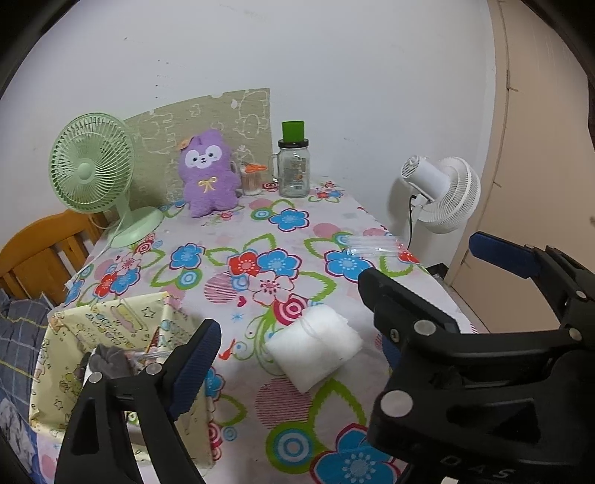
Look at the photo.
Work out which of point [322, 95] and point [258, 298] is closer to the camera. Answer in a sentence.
That would be point [258, 298].
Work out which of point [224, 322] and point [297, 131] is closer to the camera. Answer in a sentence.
That would be point [224, 322].
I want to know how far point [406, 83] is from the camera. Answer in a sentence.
I'd estimate 53.5 cm.
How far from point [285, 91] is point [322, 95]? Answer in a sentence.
That's roughly 10.8 cm.
